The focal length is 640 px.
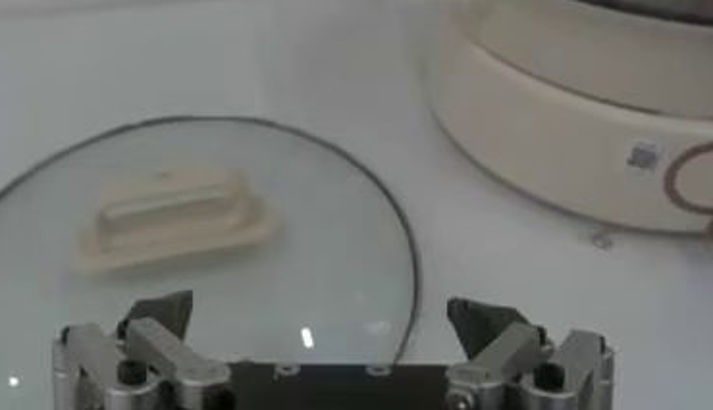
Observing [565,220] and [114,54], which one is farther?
[114,54]

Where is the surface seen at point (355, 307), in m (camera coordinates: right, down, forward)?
(-0.002, 0.056, 0.361)

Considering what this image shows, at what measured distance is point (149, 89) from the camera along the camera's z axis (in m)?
0.506

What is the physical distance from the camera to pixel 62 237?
38.2cm

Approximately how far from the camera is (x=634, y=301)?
0.381 meters

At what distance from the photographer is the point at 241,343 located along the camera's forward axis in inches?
13.48

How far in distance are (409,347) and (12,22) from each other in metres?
0.502

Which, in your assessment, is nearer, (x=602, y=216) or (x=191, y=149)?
(x=602, y=216)

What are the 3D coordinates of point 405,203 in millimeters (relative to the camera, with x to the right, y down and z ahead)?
(31, -2, 429)

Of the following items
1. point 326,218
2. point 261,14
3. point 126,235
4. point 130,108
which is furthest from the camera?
point 261,14

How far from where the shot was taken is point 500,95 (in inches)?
15.79

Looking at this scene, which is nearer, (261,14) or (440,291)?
(440,291)

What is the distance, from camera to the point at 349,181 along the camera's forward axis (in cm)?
43.0

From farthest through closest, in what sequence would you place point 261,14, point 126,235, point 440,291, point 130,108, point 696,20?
point 261,14
point 130,108
point 440,291
point 126,235
point 696,20

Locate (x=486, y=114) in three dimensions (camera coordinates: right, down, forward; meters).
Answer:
(0.083, -0.059, 0.417)

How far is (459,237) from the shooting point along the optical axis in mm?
409

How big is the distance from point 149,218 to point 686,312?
0.305m

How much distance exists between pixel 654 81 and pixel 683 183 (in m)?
0.069

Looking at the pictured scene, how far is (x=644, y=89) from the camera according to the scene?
34.8 centimetres

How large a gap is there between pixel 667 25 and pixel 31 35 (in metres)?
0.525

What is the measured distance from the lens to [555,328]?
0.365 metres

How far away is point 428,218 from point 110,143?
23.4cm

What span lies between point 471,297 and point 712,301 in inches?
5.29
